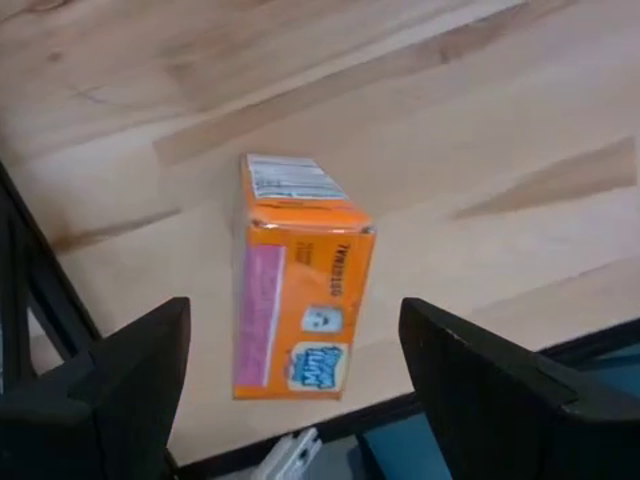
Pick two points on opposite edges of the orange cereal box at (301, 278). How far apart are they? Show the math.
True size ≈ 4.2 cm
Edges: (241, 276), (367, 281)
Size in pixels = √((367 - 241)² + (281 - 276)²) = 126 px
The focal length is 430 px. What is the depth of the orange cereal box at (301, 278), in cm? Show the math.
Distance from the camera = focal length · true size / size in pixels = 430 · 4.2 / 126 = 14.3 cm
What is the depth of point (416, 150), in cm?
25.4
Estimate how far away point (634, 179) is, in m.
0.270
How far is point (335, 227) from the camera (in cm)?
13.8
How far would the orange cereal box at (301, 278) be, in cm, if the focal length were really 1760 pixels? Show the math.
Distance from the camera = focal length · true size / size in pixels = 1760 · 4.2 / 126 = 58.7 cm
